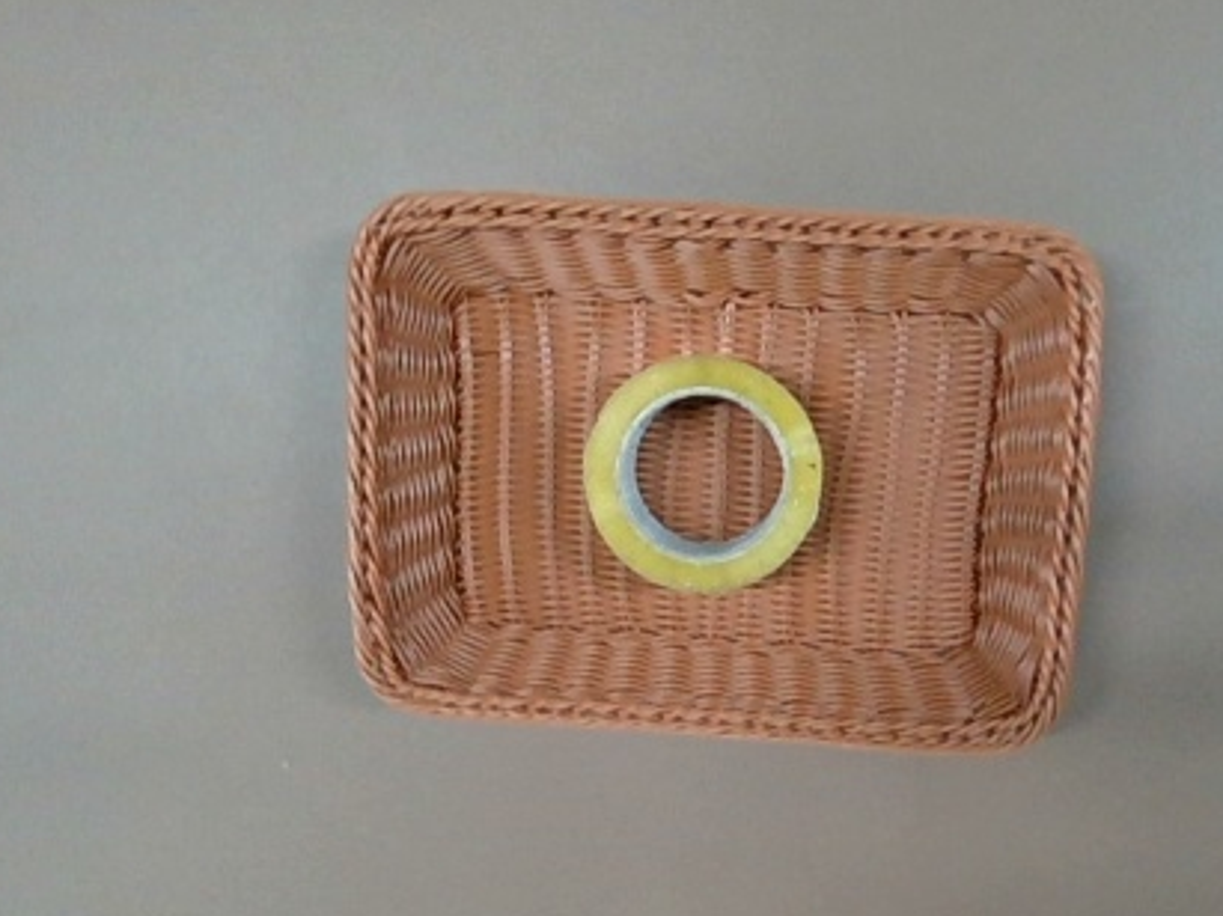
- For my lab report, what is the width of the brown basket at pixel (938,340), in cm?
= 24
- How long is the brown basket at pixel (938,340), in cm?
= 34
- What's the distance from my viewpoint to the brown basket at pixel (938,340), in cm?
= 58
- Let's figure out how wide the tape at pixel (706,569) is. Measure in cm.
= 11
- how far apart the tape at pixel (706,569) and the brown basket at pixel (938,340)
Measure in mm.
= 164
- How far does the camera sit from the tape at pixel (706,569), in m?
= 0.56
